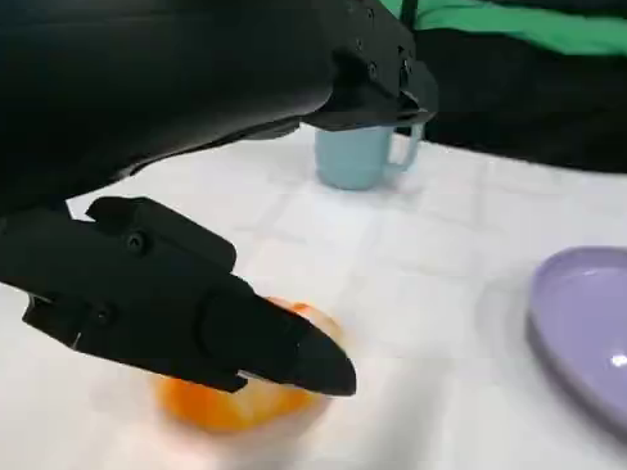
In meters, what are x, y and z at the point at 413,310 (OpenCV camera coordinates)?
(0.072, 0.054, 0.362)

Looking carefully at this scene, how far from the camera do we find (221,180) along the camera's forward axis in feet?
1.623

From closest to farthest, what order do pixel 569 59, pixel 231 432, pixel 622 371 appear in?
pixel 231 432 → pixel 622 371 → pixel 569 59

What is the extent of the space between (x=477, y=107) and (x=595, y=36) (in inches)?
8.75

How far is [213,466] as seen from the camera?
0.251m

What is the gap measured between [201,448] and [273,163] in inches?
13.10

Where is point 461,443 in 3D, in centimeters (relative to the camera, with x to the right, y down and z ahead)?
(8.1, 11.5, 27.1)

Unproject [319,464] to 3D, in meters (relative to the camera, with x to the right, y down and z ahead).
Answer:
(0.003, 0.117, 0.256)

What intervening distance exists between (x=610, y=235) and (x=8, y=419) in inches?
19.79

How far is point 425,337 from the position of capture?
34.0cm

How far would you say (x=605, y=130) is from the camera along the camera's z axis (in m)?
0.753

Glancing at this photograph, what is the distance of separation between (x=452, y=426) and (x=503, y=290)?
14.5cm

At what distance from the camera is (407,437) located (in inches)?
10.75

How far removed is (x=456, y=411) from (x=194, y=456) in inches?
5.79

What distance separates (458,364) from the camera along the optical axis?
32.1 centimetres

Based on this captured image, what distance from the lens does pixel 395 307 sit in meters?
0.363

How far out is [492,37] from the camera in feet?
2.464

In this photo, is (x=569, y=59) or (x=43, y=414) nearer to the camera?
(x=43, y=414)

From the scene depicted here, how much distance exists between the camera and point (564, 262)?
38.4cm

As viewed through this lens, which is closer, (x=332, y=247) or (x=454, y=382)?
(x=454, y=382)

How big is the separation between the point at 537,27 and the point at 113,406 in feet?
2.641

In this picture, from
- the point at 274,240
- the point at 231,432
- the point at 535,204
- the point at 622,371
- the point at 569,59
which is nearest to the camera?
the point at 231,432
